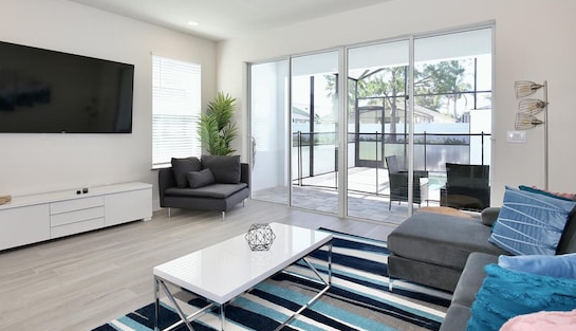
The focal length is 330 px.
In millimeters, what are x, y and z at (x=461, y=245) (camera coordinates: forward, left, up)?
(2273, -1203, -557)

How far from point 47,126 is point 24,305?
97.8 inches

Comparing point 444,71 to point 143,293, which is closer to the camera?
point 143,293

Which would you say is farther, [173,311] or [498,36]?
[498,36]

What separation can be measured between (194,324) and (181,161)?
3.35 metres

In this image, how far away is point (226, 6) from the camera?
4543 mm

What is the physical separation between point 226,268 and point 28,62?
3.73 meters

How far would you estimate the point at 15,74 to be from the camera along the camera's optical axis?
3.91m

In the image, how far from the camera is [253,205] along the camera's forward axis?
18.7 ft

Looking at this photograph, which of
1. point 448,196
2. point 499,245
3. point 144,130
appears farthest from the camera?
point 144,130

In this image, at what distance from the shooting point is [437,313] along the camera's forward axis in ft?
7.30

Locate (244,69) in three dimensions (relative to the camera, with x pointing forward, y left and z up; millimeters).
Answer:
(6012, 768, 1722)

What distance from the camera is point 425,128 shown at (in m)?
4.17

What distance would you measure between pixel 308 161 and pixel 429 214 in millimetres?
2687

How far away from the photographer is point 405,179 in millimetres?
4402

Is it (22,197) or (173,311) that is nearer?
(173,311)

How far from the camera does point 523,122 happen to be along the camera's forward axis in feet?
11.4

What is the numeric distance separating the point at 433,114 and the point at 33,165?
4.93 m

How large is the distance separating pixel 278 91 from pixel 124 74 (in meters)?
2.37

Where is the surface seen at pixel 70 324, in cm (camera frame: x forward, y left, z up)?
(223, 141, -103)

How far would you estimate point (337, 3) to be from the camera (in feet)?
14.4

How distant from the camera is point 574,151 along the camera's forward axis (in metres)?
3.21

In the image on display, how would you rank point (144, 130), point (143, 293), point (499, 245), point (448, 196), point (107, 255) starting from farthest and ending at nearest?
1. point (144, 130)
2. point (448, 196)
3. point (107, 255)
4. point (143, 293)
5. point (499, 245)
